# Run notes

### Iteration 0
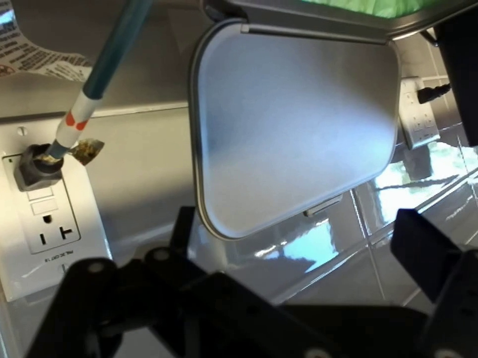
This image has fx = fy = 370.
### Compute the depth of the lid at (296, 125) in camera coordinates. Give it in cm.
22.5cm

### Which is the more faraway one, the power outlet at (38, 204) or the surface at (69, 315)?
The power outlet at (38, 204)

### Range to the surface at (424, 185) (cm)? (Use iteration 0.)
64.7cm

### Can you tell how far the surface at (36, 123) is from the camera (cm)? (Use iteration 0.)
24.2cm


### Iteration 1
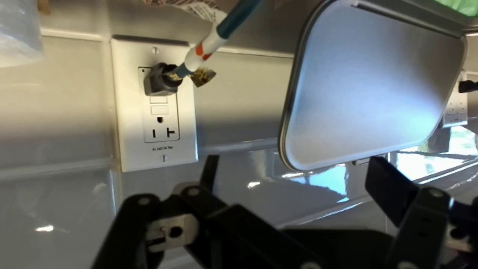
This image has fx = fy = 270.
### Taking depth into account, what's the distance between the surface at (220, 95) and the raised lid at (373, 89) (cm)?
14.5cm


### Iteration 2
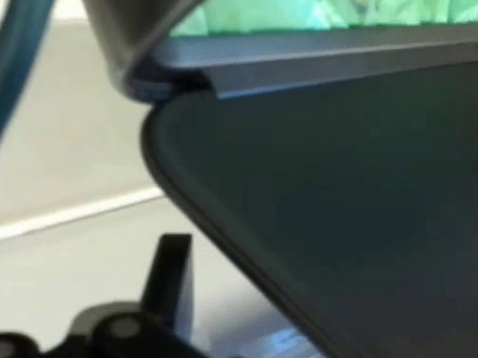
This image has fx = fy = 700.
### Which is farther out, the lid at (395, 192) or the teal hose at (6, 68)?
The lid

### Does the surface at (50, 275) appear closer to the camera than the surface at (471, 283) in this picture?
Nope

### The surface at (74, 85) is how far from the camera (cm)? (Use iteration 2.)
33.6cm

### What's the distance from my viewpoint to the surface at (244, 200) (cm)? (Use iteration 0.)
19.8cm

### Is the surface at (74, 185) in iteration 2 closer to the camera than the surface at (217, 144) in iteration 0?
Nope

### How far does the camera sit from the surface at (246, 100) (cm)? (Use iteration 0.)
19.1cm

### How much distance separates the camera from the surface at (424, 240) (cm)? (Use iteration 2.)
17.1cm

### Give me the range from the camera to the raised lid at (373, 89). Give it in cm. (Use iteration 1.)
20.5cm

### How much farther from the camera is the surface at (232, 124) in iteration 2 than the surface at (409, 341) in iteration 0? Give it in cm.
10.3cm

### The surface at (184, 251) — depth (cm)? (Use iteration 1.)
27.3cm

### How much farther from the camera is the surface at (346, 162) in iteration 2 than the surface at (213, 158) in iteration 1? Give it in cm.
4.1cm

